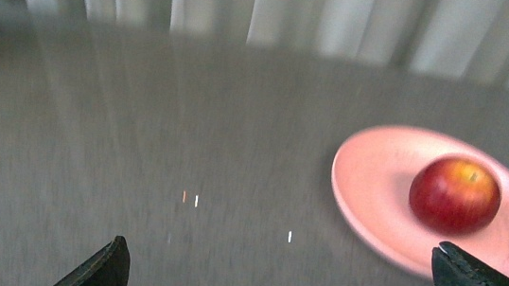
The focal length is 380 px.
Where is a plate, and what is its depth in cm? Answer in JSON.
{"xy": [378, 162], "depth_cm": 46.7}
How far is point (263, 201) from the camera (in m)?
0.408
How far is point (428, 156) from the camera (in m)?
0.481
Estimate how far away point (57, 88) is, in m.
0.547
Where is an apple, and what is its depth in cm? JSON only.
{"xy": [454, 193], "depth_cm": 35.2}
